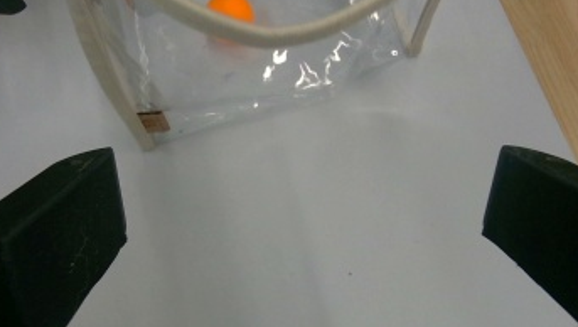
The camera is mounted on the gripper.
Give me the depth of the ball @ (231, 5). 30.1 cm
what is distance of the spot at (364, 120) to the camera 31.2 cm
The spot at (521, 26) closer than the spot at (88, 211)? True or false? False
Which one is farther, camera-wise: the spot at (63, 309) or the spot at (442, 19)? The spot at (442, 19)
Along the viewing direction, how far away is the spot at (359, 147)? 30.9 cm
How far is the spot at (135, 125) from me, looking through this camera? 26.3 cm
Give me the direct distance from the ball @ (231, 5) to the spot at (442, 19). 18.5 cm
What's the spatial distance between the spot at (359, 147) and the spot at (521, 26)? 18.8 cm
